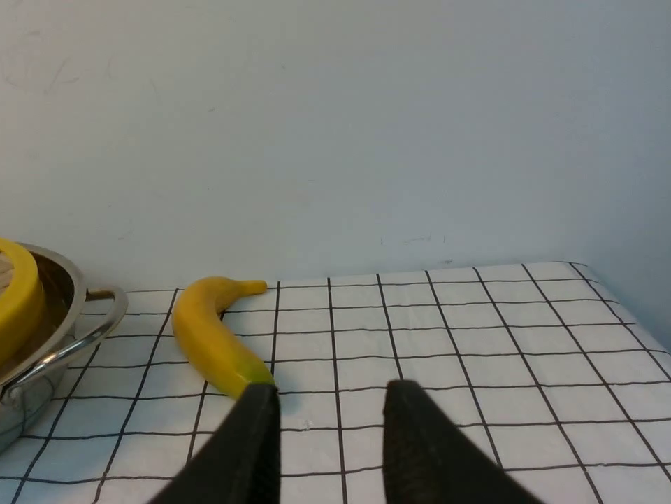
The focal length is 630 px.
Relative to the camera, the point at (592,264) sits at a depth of 0.646 m.
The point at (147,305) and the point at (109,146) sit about 0.145 m from each other.
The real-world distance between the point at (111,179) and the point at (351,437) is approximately 0.316 m.
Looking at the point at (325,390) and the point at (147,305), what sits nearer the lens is the point at (325,390).
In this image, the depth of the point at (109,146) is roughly 0.547 m.
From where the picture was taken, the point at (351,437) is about 0.413 m away.
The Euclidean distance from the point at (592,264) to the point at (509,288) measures 0.108 m.
